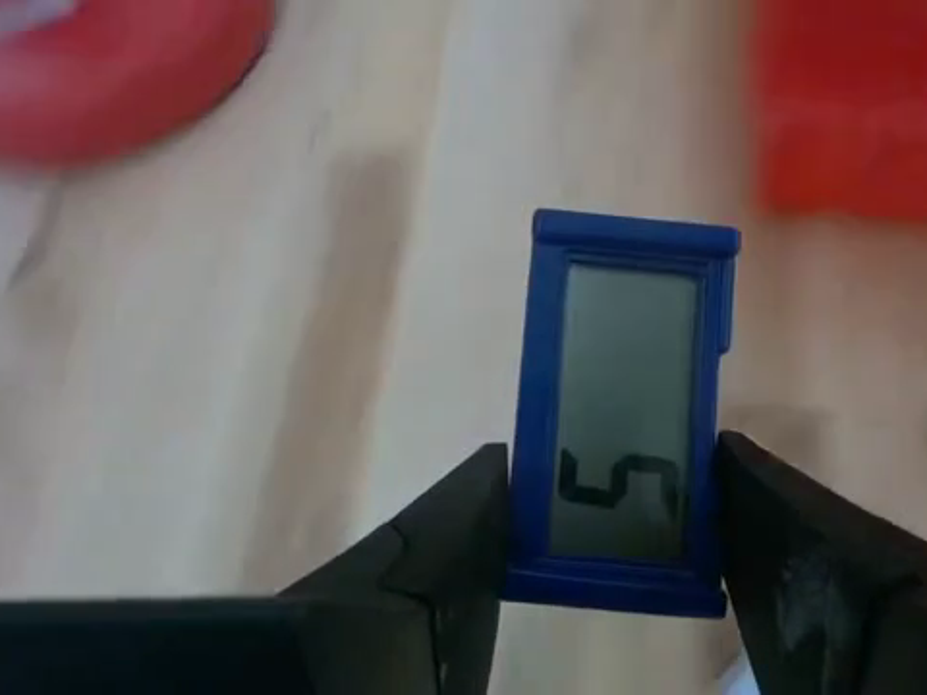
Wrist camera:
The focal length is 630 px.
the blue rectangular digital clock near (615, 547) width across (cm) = 3.1
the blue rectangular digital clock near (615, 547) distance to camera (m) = 0.095
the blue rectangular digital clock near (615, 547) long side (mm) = 61
